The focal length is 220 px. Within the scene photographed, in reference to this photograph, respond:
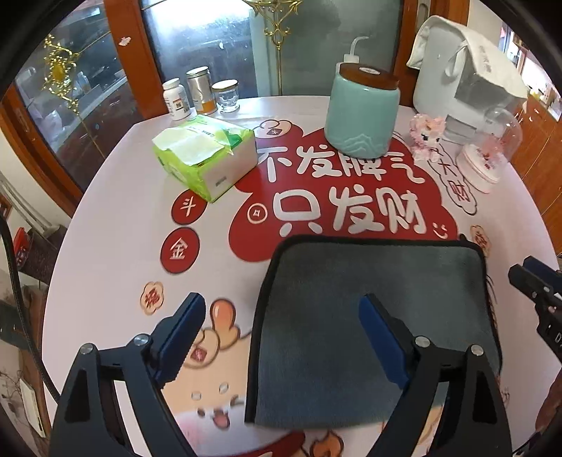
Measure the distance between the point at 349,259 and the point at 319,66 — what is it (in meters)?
0.49

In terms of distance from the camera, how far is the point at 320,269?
21.4 centimetres

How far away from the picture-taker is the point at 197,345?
0.629ft

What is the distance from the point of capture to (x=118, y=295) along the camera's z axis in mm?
218

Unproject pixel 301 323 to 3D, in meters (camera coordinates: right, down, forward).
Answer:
(0.021, 0.079, 0.191)

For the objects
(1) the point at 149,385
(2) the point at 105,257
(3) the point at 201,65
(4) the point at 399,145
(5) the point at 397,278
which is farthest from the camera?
(3) the point at 201,65

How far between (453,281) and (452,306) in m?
0.03

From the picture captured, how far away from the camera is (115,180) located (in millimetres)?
332

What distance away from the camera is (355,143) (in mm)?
286

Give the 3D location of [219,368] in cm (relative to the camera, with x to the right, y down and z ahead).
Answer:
(-6.0, 12.9, 18.0)

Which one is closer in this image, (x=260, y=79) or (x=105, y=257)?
(x=105, y=257)

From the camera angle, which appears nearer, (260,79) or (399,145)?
(399,145)

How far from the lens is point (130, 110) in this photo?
0.96 meters

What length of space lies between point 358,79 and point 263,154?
0.19 m

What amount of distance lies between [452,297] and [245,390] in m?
0.25

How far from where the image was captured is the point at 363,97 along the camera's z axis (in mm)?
225

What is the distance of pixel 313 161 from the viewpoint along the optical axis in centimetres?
31.3

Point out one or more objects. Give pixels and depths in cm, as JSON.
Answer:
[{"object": "teal jar", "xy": [362, 113], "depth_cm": 24.3}, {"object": "grey towel", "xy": [351, 327], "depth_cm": 18.6}, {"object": "printed tablecloth", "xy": [116, 246], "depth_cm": 25.5}, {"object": "green tissue pack", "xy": [204, 155], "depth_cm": 23.7}]
